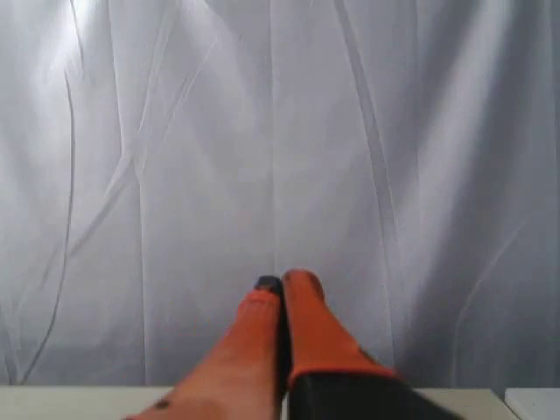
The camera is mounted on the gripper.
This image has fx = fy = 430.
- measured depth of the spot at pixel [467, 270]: 31.4 in
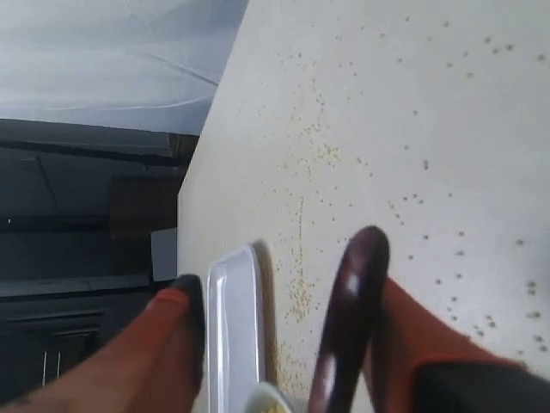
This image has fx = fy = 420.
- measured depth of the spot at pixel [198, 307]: 4.4 in
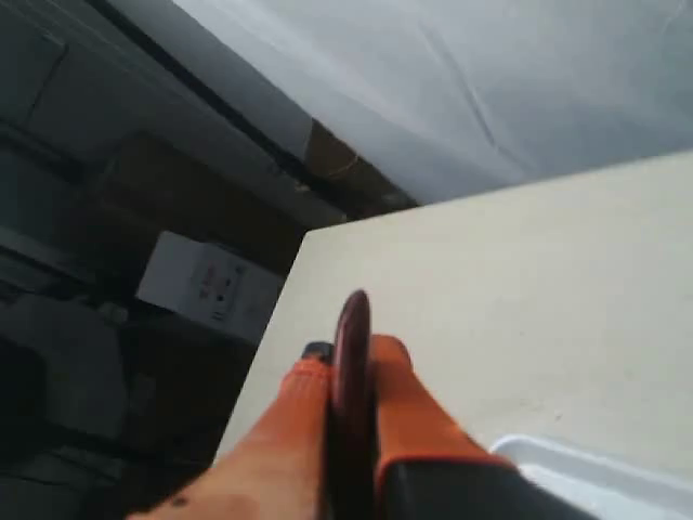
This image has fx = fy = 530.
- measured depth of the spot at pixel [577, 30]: 18.9 in
